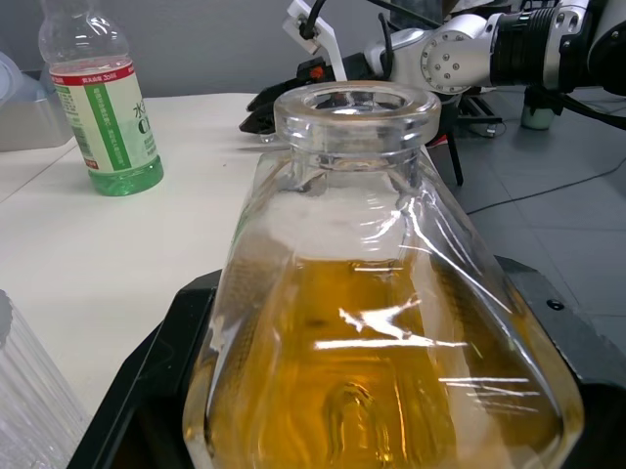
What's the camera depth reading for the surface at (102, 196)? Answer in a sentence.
The distance from the camera to the surface at (102, 196) comes out to 34.0 centimeters.
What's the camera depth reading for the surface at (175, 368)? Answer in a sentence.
The distance from the camera to the surface at (175, 368) comes out to 6.2 centimeters.
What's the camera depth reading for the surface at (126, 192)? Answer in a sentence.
The distance from the camera to the surface at (126, 192) comes out to 33.8 centimeters.
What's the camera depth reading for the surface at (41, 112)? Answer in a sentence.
The distance from the camera to the surface at (41, 112) comes out to 42.1 centimeters.
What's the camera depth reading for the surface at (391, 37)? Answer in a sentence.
The distance from the camera to the surface at (391, 37) comes out to 36.0 centimeters.
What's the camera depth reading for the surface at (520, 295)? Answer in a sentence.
The distance from the camera to the surface at (520, 295) comes out to 6.9 centimeters.
